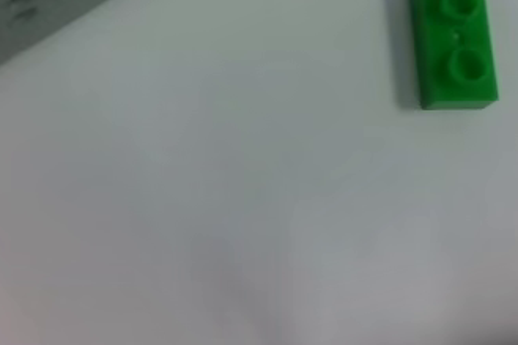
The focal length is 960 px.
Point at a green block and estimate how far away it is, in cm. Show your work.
Pixel: (449, 40)
Edge pixels: (413, 46), (491, 36)
Size in pixels = sqrt((491 - 413)**2 + (46 - 36)**2) = 79 px
True size ~ 1.8 cm
Depth = focal length * true size / size in pixels = 960 * 1.8 / 79 = 21.9 cm
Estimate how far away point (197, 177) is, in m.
0.228
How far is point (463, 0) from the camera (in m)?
0.236
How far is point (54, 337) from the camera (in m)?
0.214
